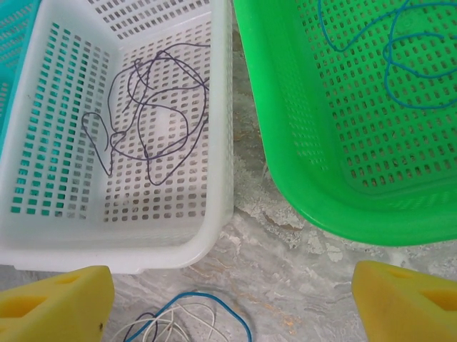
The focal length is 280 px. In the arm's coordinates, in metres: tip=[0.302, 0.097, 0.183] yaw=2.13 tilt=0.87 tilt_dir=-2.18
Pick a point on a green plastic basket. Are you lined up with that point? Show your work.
Green plastic basket: at (364, 164)
Where the gripper would land, going straight down: (315, 271)
Gap right in the picture ≈ 0.052 m
Gap up in the picture ≈ 0.085 m
Picture right, in the arm's axes = (cos(yaw), sin(yaw)) = (cos(2.13), sin(2.13)) = (-0.531, 0.848)
Picture up, in the arm's axes = (-sin(yaw), cos(yaw)) = (-0.848, -0.531)
Move = gap right * picture right + gap up * picture up = 0.052 * (-0.531, 0.848) + 0.085 * (-0.848, -0.531) = (-0.100, -0.001) m
New position = tip + move = (0.302, 0.097) + (-0.100, -0.001) = (0.202, 0.096) m
Distance to move = sqrt((-0.100)^2 + (-0.001)^2) = 0.100 m
Lined up (within 0.02 m)? 0.100 >= 0.02, so no
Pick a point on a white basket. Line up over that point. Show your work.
White basket: at (72, 217)
Where the gripper would land, going straight down: (315, 271)
Gap right in the picture ≈ -0.269 m
Gap up in the picture ≈ 0.064 m
Picture right, in the arm's axes = (cos(yaw), sin(yaw)) = (cos(2.13), sin(2.13)) = (-0.531, 0.848)
Picture up, in the arm's axes = (-sin(yaw), cos(yaw)) = (-0.848, -0.531)
Move = gap right * picture right + gap up * picture up = -0.269 * (-0.531, 0.848) + 0.064 * (-0.848, -0.531) = (0.089, -0.262) m
New position = tip + move = (0.302, 0.097) + (0.089, -0.262) = (0.391, -0.165) m
Distance to move = sqrt(0.089^2 + (-0.262)^2) = 0.277 m
Lined up already (within 0.02 m)? 0.277 >= 0.02, so no
